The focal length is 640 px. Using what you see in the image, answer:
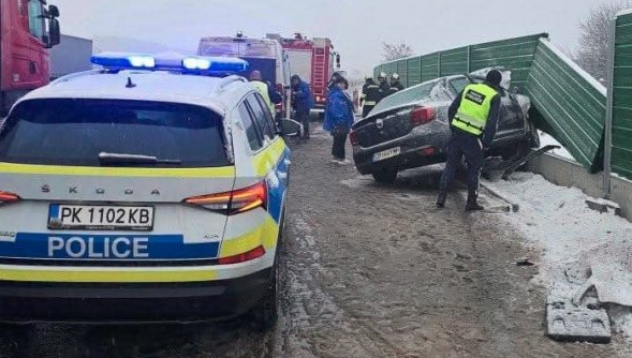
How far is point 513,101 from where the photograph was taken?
9.24 meters

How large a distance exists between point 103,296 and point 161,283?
11.7 inches

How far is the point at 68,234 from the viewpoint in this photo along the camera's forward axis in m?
3.34

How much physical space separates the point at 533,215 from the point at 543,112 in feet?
10.3

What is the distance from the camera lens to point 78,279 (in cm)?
335

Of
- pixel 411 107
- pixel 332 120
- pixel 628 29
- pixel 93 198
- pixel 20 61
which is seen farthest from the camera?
pixel 332 120

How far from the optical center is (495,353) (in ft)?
12.3

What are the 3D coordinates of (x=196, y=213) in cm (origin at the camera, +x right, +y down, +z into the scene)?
(-62, 18, 339)

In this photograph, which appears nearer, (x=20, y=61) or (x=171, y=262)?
(x=171, y=262)

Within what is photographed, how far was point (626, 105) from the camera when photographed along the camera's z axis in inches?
272

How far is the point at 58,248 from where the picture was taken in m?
3.34

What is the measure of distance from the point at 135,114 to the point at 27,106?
61 centimetres

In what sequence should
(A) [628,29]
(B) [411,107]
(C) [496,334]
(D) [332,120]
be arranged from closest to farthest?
(C) [496,334], (A) [628,29], (B) [411,107], (D) [332,120]

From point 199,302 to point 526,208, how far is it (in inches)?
211

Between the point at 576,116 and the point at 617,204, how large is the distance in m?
2.12

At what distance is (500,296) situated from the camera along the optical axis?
477cm

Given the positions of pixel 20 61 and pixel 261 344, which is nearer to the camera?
pixel 261 344

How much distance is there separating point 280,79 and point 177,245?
1355cm

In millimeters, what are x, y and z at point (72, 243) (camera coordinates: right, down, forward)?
(-1251, 334, 3344)

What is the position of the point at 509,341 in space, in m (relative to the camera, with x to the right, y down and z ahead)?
(1.21, 1.01, 3.94)

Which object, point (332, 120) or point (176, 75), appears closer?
point (176, 75)

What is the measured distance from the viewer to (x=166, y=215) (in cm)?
337

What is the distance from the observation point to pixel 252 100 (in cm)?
498
